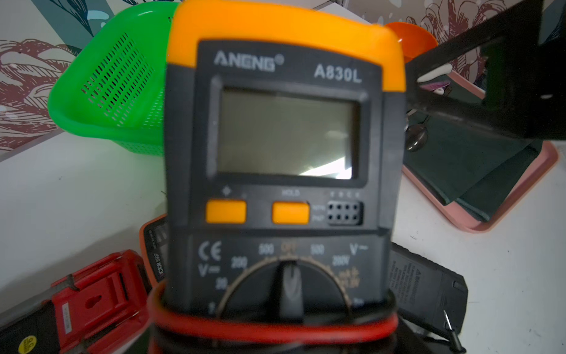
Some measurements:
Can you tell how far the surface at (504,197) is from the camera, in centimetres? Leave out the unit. 31.9
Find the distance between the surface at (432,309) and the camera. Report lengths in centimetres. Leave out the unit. 22.5
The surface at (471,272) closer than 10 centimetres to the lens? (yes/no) no
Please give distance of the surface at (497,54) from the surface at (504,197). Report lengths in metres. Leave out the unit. 0.310
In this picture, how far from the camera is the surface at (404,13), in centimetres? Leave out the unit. 53.9
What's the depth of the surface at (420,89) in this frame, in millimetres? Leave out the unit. 113
